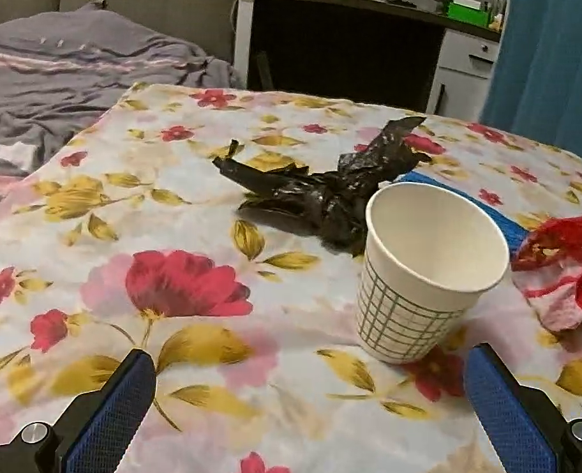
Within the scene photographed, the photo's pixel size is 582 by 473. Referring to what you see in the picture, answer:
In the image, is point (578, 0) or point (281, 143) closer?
point (281, 143)

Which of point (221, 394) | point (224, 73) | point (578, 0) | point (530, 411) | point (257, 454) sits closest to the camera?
point (530, 411)

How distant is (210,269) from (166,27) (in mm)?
1472

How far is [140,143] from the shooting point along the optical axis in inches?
15.29

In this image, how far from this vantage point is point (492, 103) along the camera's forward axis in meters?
1.178

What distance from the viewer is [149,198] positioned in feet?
1.003

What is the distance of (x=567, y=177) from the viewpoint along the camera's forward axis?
46.3 centimetres

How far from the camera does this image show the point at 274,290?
0.236 meters

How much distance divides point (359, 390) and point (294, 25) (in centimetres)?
155.3

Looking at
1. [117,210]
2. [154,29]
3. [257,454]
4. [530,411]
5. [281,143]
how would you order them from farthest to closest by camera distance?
[154,29] → [281,143] → [117,210] → [257,454] → [530,411]

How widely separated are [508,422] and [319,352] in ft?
0.433

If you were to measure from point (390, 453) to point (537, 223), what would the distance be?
0.300 m

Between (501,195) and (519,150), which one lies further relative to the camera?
(519,150)

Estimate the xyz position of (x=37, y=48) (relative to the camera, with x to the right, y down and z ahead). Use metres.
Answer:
(-0.973, -0.718, 1.125)

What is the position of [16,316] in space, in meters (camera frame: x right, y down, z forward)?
(-0.167, 0.047, 0.190)

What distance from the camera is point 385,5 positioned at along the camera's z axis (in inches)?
44.14

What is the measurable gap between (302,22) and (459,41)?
623mm

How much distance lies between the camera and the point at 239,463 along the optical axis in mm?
147

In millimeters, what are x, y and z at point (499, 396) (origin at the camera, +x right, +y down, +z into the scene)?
(52, 41, 83)

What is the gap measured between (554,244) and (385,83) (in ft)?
4.416

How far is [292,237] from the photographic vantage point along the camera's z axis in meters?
0.281

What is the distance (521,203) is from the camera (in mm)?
370

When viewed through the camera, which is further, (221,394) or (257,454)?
(221,394)
